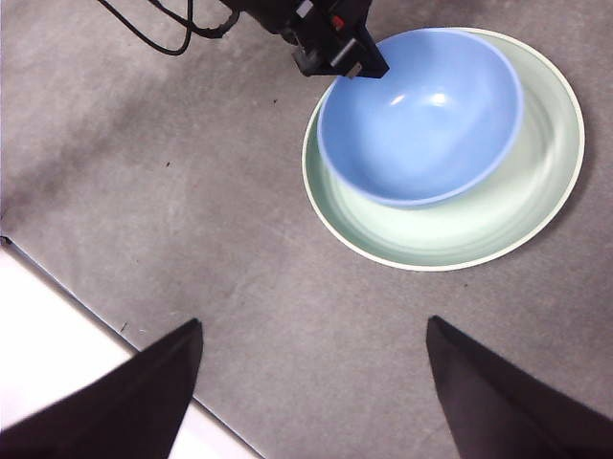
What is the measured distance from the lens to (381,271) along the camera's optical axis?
0.329 metres

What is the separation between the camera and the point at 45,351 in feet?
1.300

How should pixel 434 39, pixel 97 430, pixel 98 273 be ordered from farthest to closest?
pixel 98 273
pixel 434 39
pixel 97 430

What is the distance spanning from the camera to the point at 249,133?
1.335 ft

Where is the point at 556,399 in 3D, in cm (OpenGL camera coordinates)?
(4.4, -3.1, -7.9)

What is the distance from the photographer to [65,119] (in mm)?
492

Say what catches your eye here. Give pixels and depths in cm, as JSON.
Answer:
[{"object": "blue bowl", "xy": [420, 115], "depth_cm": 36.1}, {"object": "green plate", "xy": [479, 229], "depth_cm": 31.2}]

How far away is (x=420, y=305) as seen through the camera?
0.312 m

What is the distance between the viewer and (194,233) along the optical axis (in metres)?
0.390

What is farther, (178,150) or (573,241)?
(178,150)

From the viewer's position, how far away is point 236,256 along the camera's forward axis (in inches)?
14.57

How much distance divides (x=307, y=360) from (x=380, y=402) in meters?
0.060

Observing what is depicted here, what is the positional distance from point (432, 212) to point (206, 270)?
19.5cm

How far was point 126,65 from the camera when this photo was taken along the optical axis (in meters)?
0.489

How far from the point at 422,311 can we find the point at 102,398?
0.850ft

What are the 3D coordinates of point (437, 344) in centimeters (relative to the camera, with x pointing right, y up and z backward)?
(3.2, -3.0, -11.2)

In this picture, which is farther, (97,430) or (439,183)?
(439,183)
